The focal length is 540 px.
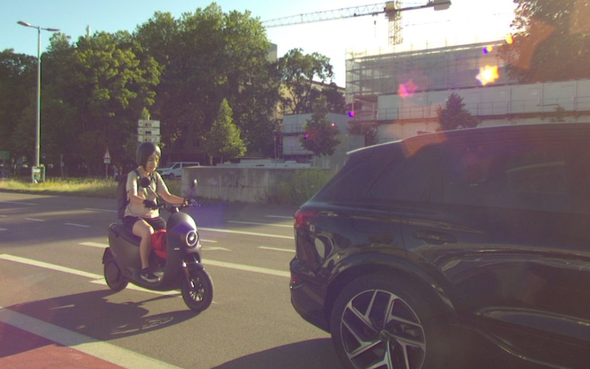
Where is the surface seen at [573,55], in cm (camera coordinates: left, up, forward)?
(-2516, 1147, 5116)

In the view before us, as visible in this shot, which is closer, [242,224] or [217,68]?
[242,224]

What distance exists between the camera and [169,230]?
5838 millimetres

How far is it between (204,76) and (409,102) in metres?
31.1

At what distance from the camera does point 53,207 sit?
17974 mm

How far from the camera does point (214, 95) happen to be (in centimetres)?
7315

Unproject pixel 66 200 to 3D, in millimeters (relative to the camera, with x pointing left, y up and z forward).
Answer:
(9016, -627, 20686)

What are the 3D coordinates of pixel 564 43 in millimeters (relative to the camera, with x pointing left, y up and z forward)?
(-26840, 13891, 56308)

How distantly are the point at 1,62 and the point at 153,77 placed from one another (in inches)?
1034

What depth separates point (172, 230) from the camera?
5.82 metres

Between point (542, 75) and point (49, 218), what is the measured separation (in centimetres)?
5151

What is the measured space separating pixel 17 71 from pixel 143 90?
901 inches

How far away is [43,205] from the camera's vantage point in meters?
18.4

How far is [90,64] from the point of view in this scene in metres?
59.2

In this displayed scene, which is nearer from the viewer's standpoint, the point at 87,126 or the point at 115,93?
the point at 115,93

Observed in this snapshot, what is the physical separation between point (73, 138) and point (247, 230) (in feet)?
176

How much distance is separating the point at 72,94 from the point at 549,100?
49.6m

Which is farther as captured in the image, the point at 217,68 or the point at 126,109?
the point at 217,68

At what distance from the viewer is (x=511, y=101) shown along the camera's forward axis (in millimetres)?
47802

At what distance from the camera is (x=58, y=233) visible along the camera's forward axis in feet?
36.7

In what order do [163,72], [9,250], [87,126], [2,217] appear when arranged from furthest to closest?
[163,72], [87,126], [2,217], [9,250]

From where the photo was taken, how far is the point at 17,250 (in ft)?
29.5

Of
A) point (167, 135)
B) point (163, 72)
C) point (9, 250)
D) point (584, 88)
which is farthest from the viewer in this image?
point (167, 135)
